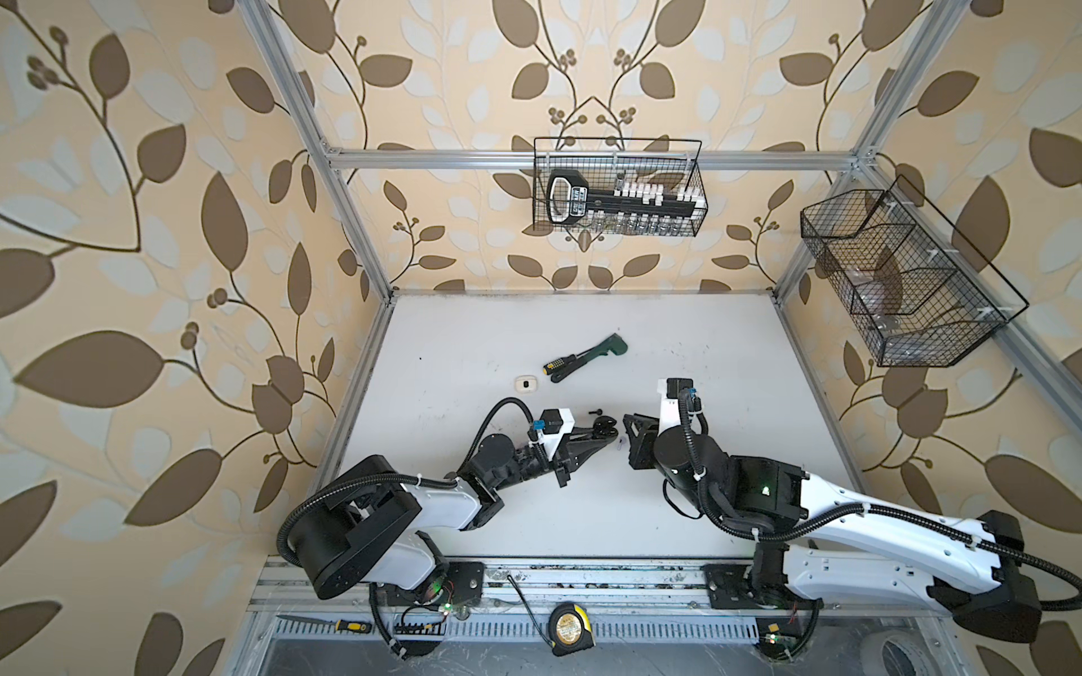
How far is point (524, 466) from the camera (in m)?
0.669
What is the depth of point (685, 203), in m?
0.843
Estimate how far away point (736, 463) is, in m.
0.538
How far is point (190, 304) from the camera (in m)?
0.616
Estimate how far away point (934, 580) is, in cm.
48.2
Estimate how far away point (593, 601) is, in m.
0.744
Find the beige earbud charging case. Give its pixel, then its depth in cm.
(523, 384), 100.3 cm
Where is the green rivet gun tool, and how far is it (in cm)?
(559, 368), 103.8 cm
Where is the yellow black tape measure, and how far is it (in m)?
(570, 631), 0.680 m
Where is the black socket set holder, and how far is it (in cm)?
(570, 199), 84.8 cm
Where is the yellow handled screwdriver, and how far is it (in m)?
(341, 625), 0.702 m
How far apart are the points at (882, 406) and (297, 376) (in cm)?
124.6
